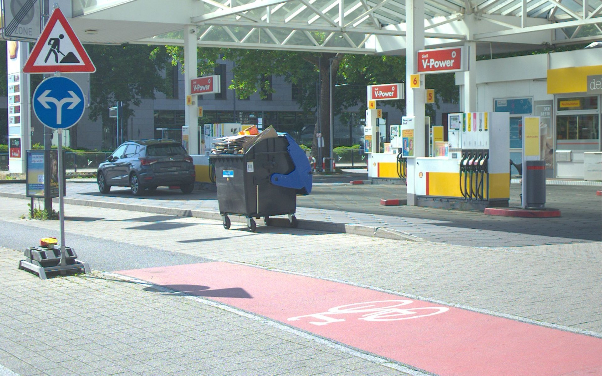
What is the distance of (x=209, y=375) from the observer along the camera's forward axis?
287 inches

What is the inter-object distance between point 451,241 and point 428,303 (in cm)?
519

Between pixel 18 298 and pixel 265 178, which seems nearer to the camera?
pixel 18 298

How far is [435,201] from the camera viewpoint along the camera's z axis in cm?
2251

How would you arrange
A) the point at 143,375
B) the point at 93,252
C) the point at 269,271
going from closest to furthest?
1. the point at 143,375
2. the point at 269,271
3. the point at 93,252

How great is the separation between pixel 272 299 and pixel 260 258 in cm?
322

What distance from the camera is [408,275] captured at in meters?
11.5

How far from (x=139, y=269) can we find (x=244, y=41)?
2733 centimetres

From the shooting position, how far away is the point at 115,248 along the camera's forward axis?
1491cm

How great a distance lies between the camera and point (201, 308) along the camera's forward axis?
984 cm

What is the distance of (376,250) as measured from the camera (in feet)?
45.1

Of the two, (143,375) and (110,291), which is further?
(110,291)

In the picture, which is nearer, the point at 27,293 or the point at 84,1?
the point at 27,293

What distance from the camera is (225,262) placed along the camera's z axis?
13.2 m

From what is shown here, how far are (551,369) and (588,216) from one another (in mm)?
13894

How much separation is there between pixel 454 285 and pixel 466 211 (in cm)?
1098

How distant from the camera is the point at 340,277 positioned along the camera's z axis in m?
11.5

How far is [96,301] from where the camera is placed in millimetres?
10465

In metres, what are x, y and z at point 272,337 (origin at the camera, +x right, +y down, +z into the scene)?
(-0.21, 1.20, 8.41)

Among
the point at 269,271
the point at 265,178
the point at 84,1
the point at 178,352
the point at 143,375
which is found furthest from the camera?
the point at 84,1

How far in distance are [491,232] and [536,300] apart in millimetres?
7064

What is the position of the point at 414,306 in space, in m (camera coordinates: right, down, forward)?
(1.03, 1.08, 9.51)

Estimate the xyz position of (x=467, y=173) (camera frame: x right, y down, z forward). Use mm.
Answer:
(3397, -214, 21631)
